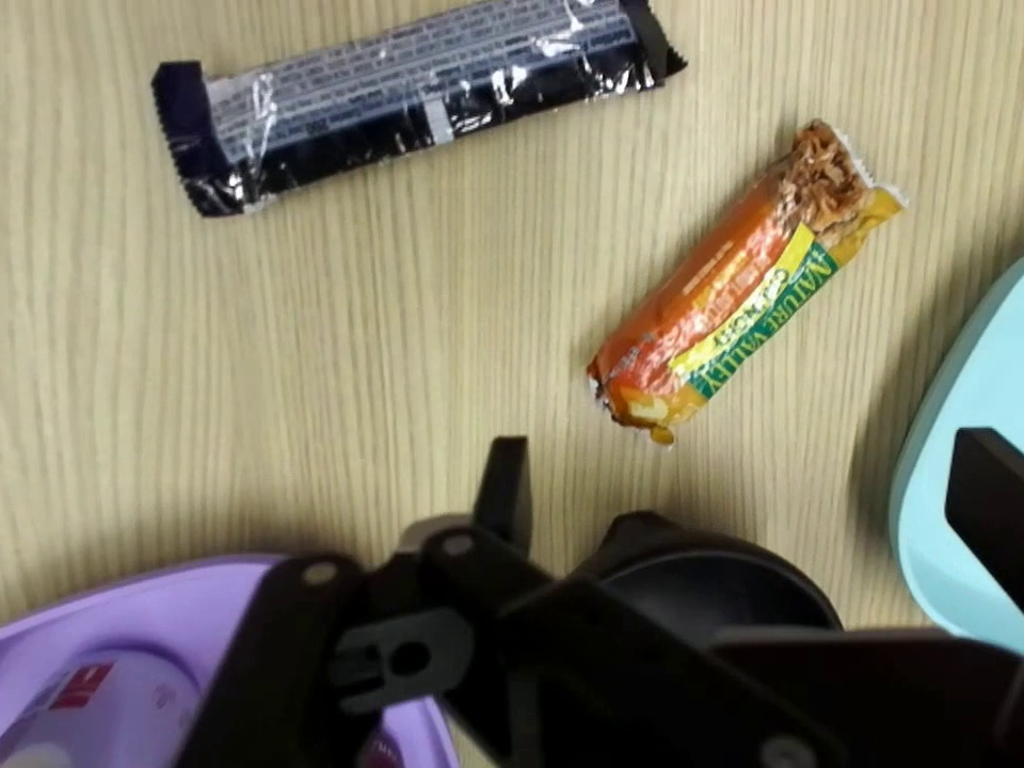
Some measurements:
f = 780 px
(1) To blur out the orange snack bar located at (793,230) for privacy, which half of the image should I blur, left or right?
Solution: Right
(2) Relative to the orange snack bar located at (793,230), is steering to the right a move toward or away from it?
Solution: Toward
